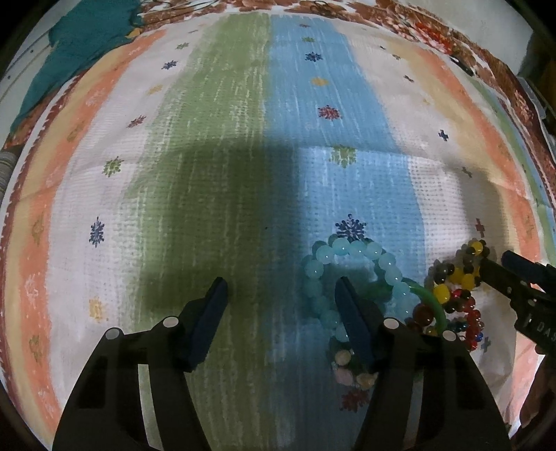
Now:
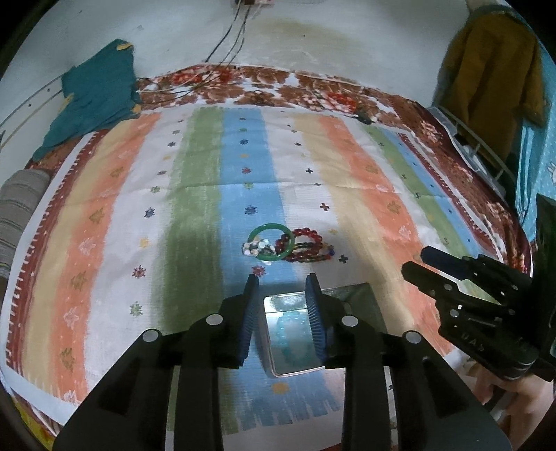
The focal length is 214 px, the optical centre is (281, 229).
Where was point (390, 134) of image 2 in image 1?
[493, 97]
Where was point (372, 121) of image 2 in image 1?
[473, 74]
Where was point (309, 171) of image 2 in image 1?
[444, 136]
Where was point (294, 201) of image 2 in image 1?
[442, 214]
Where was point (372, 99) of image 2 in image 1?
[466, 46]
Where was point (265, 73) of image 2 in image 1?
out of view
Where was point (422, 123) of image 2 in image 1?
[515, 92]
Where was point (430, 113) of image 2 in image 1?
[520, 84]
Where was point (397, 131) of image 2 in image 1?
[497, 95]
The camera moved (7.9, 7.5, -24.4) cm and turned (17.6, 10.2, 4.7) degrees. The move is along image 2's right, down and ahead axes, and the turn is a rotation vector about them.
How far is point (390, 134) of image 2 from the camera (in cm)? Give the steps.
Same point in image 1: (493, 97)
Lens distortion: too large to triangulate
Depth by eye ~ 74.6 cm
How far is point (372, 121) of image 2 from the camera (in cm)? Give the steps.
Same point in image 1: (473, 74)
Lens distortion: too large to triangulate
Depth by eye ~ 77.3 cm
